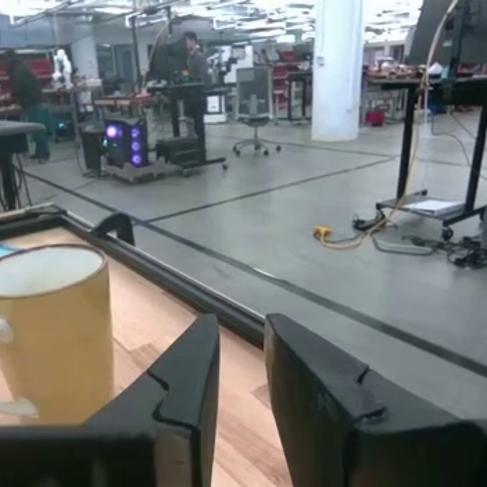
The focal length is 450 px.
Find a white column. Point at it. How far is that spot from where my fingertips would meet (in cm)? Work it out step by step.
Where the fingertips would meet: pixel (240, 328), depth ~ 10.9 cm
White column: pixel (337, 70), depth ~ 504.2 cm
Ahead = object depth - fingertip depth = 504.2 - 10.9 = 493.3 cm
Right of the fingertips ~ 158.1 cm
Down from the fingertips ~ -206.8 cm
Distance = sqrt(ahead**2 + right**2 + down**2) = sqrt(493.3**2 + 158.1**2 + (-206.8)**2) = 557.8 cm
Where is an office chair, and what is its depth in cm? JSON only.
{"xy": [254, 117], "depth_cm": 504.0}
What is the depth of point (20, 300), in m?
0.28
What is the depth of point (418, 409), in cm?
6.1
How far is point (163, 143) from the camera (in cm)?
462.9
